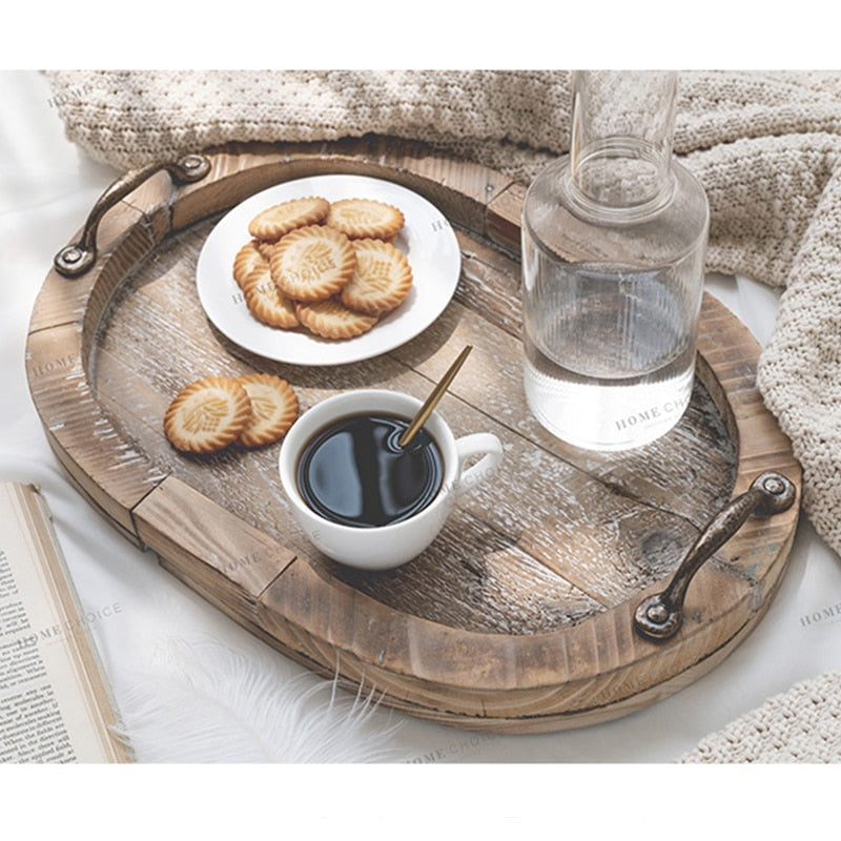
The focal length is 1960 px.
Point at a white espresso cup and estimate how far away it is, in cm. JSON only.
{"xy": [404, 530], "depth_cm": 93.1}
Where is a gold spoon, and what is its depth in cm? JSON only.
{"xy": [433, 398], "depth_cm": 94.6}
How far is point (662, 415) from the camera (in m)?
1.023
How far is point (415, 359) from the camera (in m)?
1.062
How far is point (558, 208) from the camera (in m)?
1.010
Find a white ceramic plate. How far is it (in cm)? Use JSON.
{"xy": [305, 346], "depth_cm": 105.5}
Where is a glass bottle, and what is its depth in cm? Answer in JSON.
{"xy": [613, 269], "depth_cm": 103.7}
